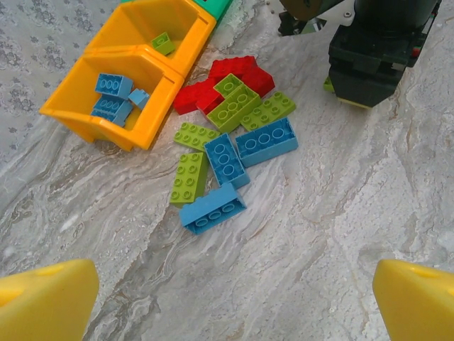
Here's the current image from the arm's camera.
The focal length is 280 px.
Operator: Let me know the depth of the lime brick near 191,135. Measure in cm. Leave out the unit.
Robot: 36.6
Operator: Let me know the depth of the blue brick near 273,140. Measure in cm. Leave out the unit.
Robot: 30.9
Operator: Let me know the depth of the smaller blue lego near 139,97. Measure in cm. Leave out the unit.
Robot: 40.6
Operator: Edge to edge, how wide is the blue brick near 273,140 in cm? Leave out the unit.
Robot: 3.6
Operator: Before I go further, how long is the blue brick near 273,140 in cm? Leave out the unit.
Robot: 6.4
